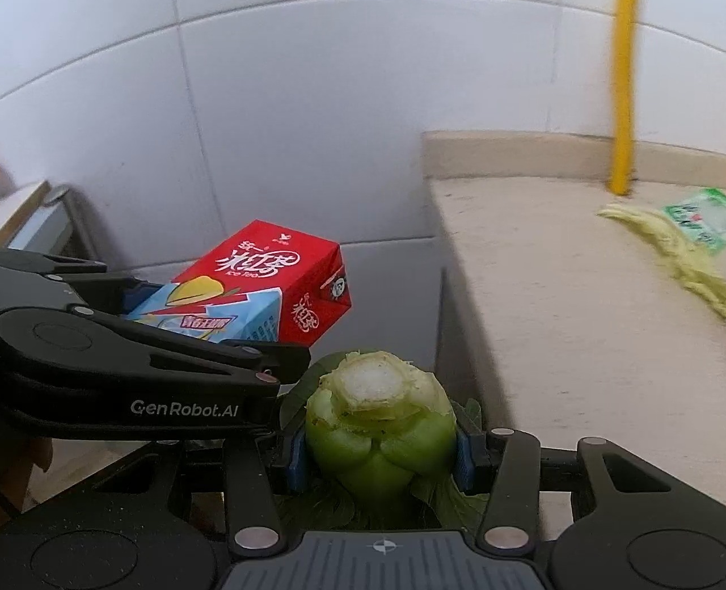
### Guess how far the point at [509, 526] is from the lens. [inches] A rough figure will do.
2 in

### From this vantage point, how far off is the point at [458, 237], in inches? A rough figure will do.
12 in

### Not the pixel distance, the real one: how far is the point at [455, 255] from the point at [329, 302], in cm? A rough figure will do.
12 cm

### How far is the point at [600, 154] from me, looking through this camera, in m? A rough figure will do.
0.35 m

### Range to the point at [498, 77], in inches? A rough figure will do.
13 in

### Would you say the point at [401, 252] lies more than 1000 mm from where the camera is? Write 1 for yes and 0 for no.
0

